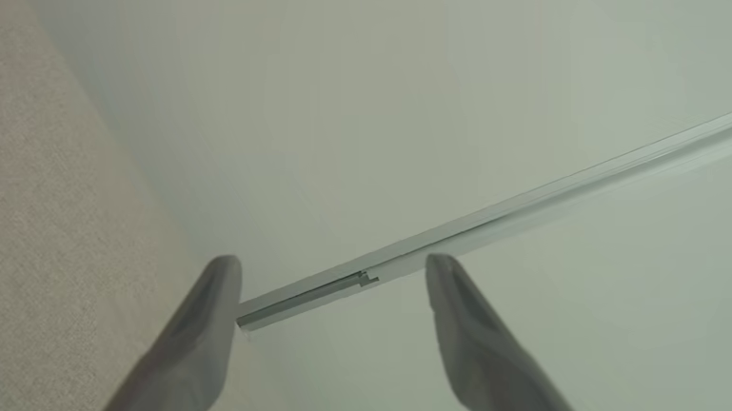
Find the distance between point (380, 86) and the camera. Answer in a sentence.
Point (380, 86) has a depth from the camera of 69.7 centimeters.

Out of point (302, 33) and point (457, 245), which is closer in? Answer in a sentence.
Between point (302, 33) and point (457, 245), the lens is nearest to point (302, 33).

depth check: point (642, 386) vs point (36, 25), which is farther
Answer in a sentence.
Between point (642, 386) and point (36, 25), the more distant from the lens is point (642, 386).

